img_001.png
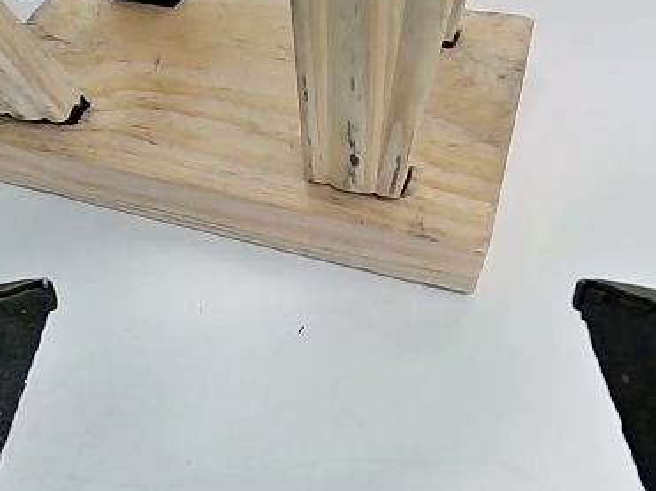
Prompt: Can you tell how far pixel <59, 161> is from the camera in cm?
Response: Roughly 21.3 cm

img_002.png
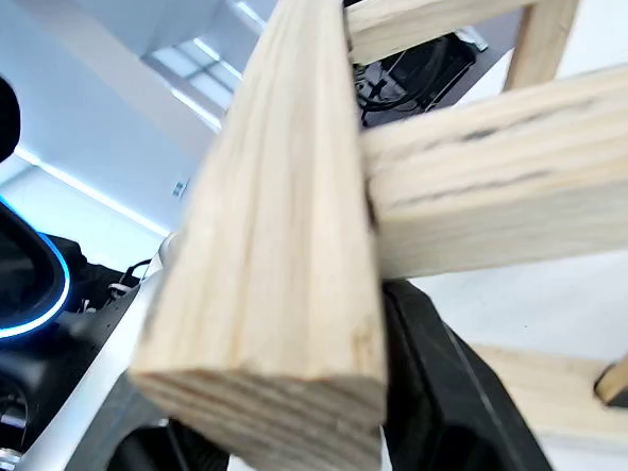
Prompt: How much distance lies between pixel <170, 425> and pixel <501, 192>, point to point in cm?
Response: Roughly 7.1 cm

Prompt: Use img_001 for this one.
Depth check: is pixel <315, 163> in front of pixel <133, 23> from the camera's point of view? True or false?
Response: True

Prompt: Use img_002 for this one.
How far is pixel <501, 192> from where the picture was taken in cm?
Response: Roughly 5.9 cm

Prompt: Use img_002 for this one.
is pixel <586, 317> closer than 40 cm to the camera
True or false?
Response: True

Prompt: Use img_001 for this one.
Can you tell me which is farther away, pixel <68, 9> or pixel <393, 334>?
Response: Pixel <68, 9>

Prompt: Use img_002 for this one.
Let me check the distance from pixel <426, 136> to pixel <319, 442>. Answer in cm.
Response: Roughly 6.5 cm

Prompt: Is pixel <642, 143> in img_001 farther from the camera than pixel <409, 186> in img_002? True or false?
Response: True

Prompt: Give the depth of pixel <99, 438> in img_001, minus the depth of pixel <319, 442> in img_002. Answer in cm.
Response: 11.2 cm

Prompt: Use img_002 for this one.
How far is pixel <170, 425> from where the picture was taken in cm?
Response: Roughly 5.3 cm

